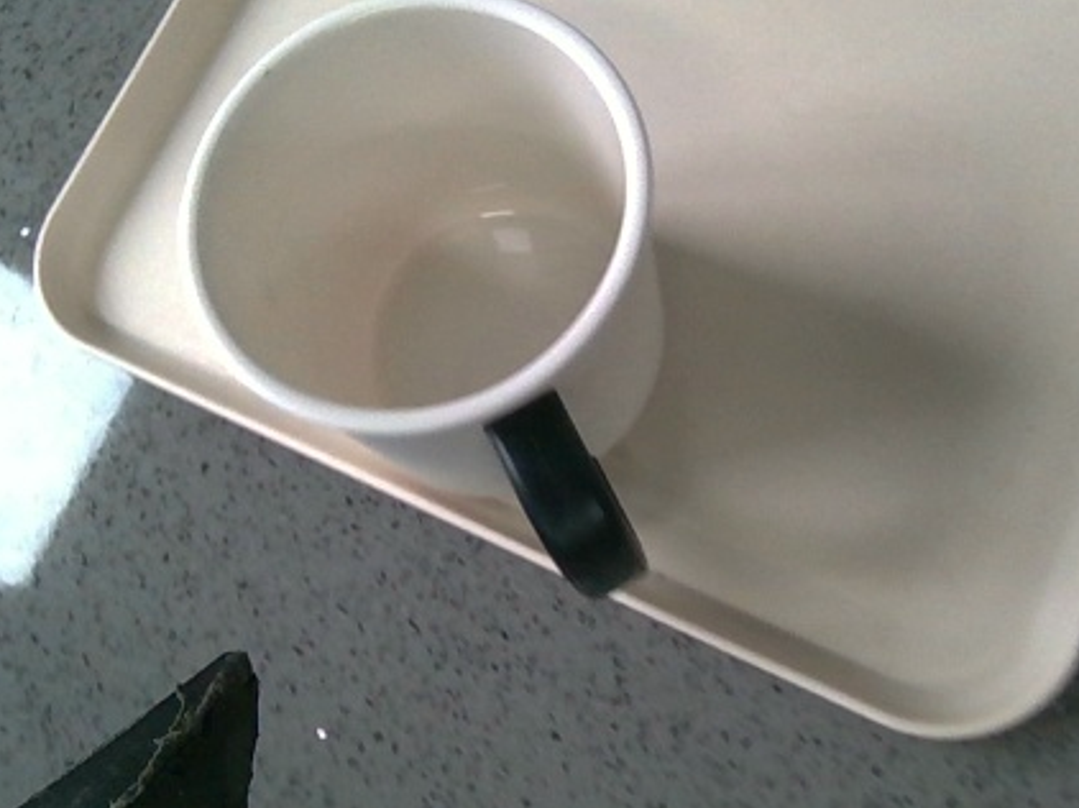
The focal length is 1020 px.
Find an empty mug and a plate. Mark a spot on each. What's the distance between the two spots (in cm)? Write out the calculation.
Empty mug: at (423, 218), depth ≈ 27.8 cm
Plate: at (980, 218), depth ≈ 27.2 cm
Offset in the image plane ≈ 15.0 cm
Depth offset = 27.8 - 27.2 = 0.6 cm
Total distance = sqrt(offset in the image plane^2 + depth offset^2) = sqrt(15.0^2 + 0.6^2) = 15.0 cm
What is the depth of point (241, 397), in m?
0.288
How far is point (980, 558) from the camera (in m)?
0.251
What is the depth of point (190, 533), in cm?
28.5
